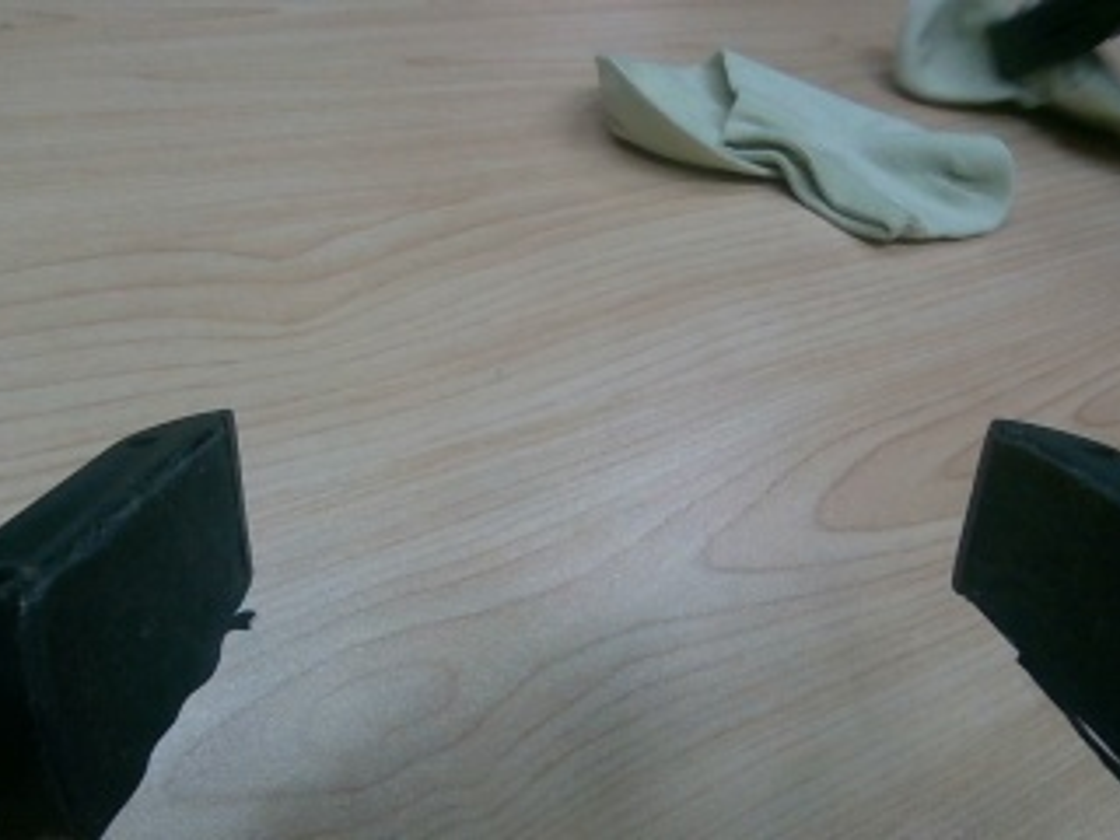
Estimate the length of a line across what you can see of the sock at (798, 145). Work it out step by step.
Physical size ≈ 14.2 cm
Opposite edges: (603, 81), (1002, 212)
Apparent size = √((1002 − 603)² + (212 − 81)²) = 420 px
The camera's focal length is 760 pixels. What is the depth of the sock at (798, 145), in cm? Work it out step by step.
Distance = focal length × physical size / apparent size = 760 × 14.2 / 420 = 25.7 cm
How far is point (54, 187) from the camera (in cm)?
20.6
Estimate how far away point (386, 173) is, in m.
0.231
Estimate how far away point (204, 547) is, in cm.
8.0
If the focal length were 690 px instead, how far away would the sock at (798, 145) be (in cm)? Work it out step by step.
Distance = focal length × physical size / apparent size = 690 × 14.2 / 420 = 23.3 cm
